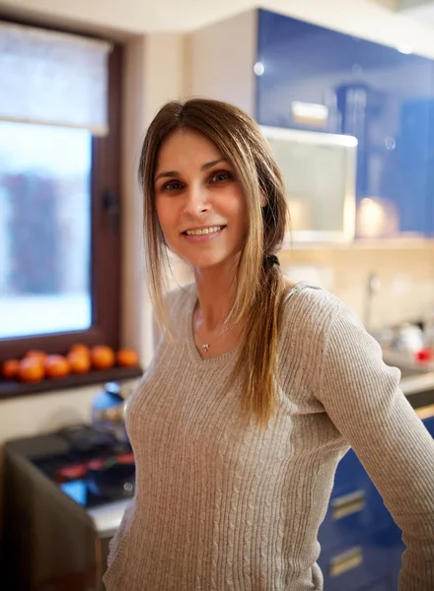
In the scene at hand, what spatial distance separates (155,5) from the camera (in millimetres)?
2107

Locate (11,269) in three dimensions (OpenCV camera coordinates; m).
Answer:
(-0.70, -0.09, 2.08)

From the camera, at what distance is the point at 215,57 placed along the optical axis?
2.10 meters

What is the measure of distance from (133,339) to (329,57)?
1245mm

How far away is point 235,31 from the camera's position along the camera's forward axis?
2008mm

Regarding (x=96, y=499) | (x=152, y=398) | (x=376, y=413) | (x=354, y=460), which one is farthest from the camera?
(x=354, y=460)

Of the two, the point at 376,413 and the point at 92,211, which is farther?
the point at 92,211

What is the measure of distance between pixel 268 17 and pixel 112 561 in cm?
165

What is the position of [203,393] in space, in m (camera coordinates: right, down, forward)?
(-0.02, 0.16, 1.03)

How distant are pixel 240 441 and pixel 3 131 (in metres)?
1.48

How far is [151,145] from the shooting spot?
3.62 feet

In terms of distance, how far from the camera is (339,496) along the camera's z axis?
6.61 feet

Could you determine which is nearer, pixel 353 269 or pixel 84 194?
pixel 84 194

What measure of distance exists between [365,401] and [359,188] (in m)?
1.63

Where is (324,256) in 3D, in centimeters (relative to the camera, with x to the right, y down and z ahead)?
(49, -18, 279)

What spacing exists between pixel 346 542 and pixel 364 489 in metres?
0.18

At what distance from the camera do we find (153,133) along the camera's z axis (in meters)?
1.10

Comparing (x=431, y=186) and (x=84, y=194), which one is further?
(x=431, y=186)

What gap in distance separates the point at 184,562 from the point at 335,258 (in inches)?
79.6

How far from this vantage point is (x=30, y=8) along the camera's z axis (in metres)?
1.86

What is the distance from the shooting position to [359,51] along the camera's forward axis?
2283mm

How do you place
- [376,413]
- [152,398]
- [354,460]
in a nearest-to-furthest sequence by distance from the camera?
[376,413], [152,398], [354,460]

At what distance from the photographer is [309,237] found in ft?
7.16
